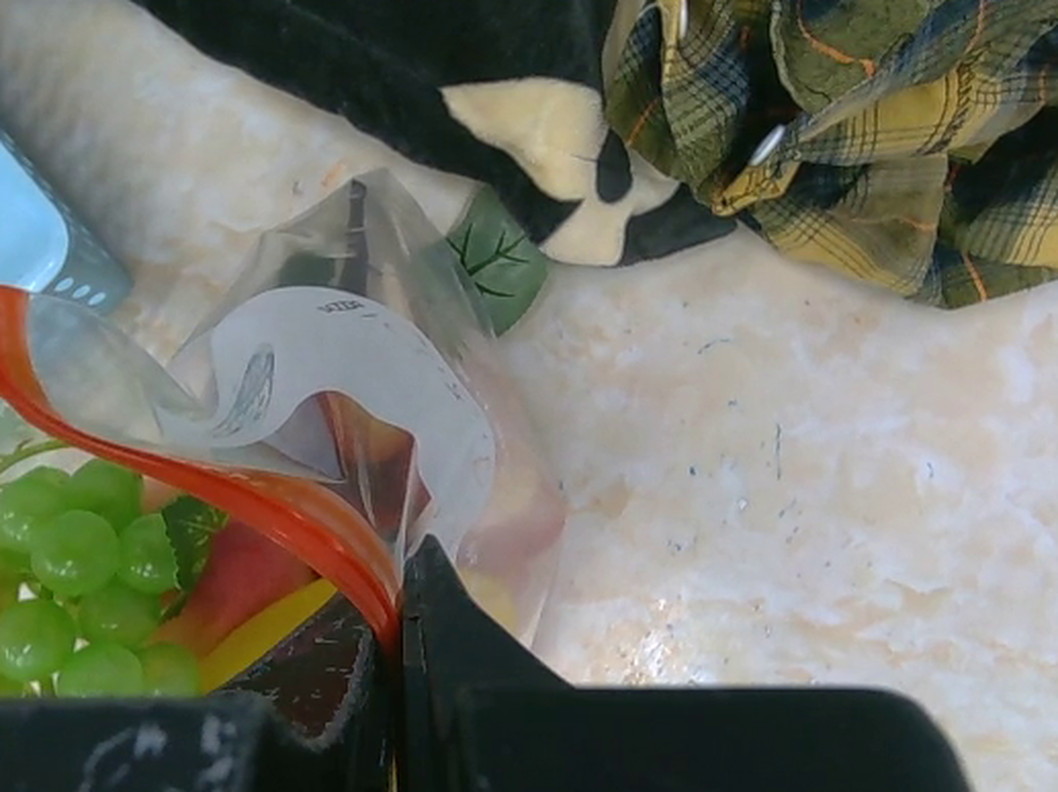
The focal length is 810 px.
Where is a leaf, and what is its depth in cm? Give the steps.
Position in the image: (504, 265)
Edges: (462, 219), (529, 305)
Span in pixels = sqrt((529 - 462)^2 + (305 - 219)^2) = 109 px
Real span: about 5.2 cm
Depth = focal length * real span / span in pixels = 810 * 5.2 / 109 = 38.6 cm
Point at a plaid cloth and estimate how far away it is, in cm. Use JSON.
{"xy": [864, 95], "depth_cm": 21.1}
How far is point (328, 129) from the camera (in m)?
0.384
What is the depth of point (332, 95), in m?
0.327
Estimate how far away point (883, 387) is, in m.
0.357
